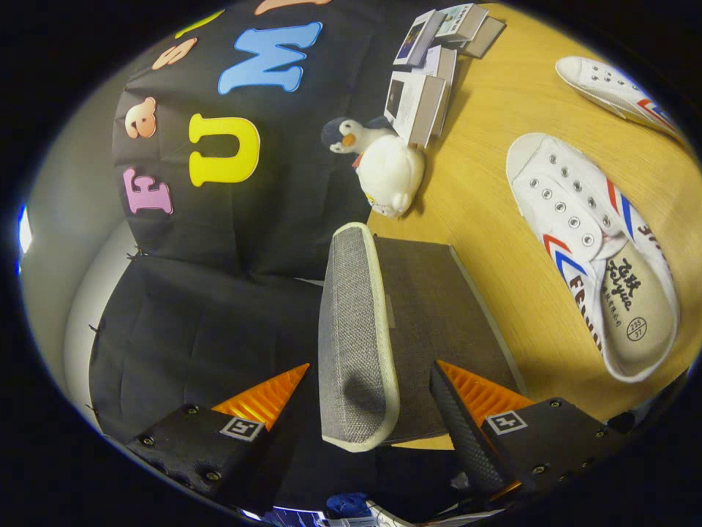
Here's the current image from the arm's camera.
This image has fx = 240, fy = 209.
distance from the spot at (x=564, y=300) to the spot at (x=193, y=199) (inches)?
Best guess: 45.0 in.
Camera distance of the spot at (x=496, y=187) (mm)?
Depth: 249 mm.
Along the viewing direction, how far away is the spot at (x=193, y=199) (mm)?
About 818 mm.
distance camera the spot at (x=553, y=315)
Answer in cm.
It's roughly 16.0 cm from the lens.
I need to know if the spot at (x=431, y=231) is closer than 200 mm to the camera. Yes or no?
No.
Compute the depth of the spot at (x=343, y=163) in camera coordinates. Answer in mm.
Its depth is about 763 mm.
